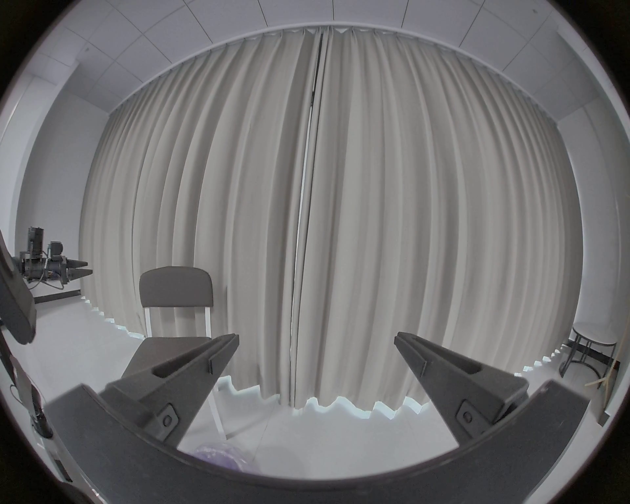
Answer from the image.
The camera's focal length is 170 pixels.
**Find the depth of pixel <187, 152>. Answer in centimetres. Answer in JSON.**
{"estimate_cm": 91.4}

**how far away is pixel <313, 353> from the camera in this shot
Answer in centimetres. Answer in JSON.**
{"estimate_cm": 80.4}

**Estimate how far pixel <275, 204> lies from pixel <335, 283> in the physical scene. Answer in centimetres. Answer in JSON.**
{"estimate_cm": 47.5}

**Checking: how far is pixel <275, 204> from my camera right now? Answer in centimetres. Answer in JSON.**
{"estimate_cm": 79.0}

